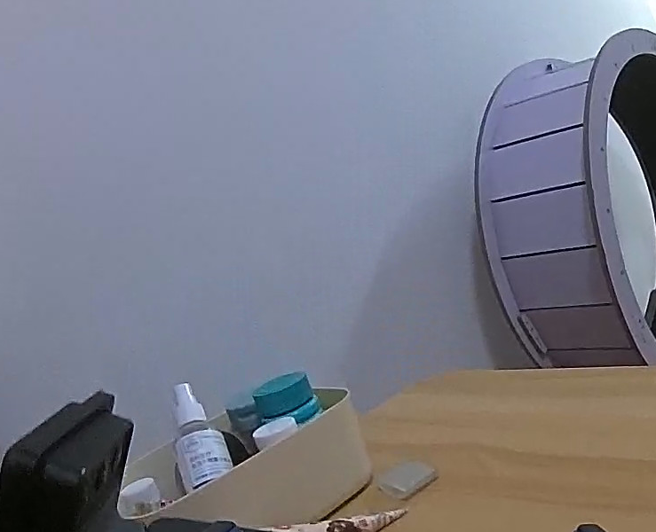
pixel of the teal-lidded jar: (x=286, y=400)
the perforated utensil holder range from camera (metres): Not in frame.
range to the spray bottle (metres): 0.45
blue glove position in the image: Not in frame.
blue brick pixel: Not found.
